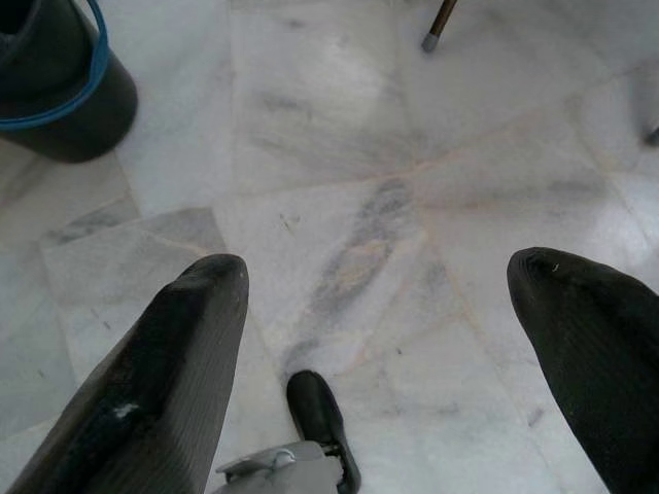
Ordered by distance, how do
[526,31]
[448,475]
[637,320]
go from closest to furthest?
1. [637,320]
2. [448,475]
3. [526,31]

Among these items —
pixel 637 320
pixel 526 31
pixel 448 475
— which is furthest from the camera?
pixel 526 31

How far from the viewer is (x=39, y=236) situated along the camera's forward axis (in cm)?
78.2

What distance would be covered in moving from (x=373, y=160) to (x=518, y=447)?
1.737 ft

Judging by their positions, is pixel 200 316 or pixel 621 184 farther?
pixel 621 184

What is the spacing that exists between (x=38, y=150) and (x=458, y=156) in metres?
0.75

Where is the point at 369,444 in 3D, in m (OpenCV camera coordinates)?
(0.067, 0.322, 0.662)

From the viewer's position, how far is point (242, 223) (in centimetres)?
74.0

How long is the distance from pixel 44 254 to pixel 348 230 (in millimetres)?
567

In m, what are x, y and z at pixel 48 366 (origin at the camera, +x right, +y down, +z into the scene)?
(-0.490, 0.218, 0.729)

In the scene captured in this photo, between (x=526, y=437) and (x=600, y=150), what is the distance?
0.52 metres

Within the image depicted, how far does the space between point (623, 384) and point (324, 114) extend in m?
0.76

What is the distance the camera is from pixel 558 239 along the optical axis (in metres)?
0.71

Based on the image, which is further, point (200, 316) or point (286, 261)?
point (286, 261)

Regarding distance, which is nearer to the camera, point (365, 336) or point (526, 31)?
point (365, 336)

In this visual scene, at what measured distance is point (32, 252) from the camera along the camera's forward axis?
0.78 m

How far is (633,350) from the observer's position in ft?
0.20

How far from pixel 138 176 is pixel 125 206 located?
61 millimetres

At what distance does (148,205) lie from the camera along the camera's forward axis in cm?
76.5

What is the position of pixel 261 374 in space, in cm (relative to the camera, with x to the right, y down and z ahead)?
(-11.0, 21.7, 68.8)

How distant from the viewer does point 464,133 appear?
755 mm

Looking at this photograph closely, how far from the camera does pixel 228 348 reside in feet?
0.29

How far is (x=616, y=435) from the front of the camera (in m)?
0.07
